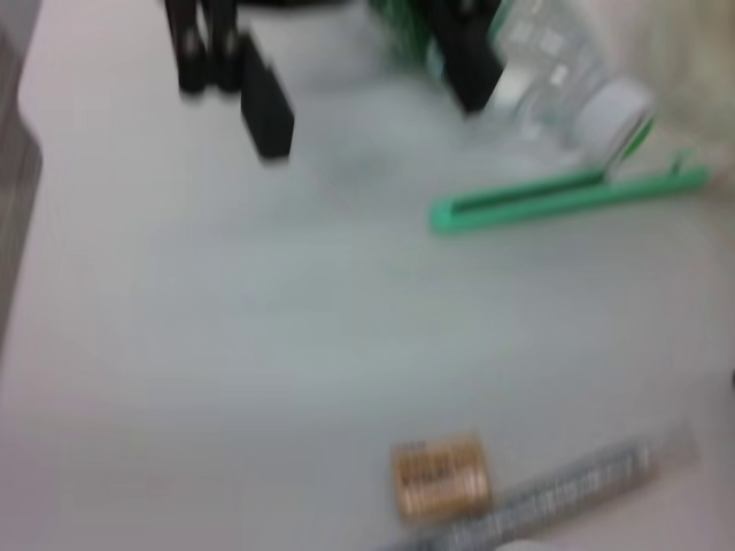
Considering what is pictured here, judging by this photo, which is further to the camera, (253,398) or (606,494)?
(253,398)

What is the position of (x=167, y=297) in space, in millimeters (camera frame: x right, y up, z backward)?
(-91, -9, -304)

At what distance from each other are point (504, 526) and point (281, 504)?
7.9cm

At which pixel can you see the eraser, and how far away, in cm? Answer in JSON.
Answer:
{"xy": [439, 475], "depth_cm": 23.6}

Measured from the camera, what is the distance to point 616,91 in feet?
0.906

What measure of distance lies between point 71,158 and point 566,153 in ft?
0.799

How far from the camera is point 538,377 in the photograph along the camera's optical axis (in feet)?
0.872

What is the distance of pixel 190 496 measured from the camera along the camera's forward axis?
25.6cm

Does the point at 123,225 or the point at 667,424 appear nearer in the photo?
the point at 667,424

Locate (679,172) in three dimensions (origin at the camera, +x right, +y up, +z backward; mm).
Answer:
(128, 44, -295)

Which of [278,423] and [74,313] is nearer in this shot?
[278,423]

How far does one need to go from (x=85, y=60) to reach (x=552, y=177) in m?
0.267

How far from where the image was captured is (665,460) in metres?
0.244

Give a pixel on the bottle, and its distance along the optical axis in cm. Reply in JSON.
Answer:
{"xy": [551, 63], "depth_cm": 29.9}

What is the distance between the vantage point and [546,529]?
0.766ft

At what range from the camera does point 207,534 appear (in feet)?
0.815

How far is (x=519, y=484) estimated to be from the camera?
24.5 cm

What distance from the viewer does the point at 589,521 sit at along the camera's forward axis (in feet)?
0.774

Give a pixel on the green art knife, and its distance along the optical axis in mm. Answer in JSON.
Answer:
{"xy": [569, 195], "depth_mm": 298}

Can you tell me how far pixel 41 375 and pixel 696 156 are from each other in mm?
290

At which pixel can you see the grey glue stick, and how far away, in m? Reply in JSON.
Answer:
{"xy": [551, 495], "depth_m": 0.237}
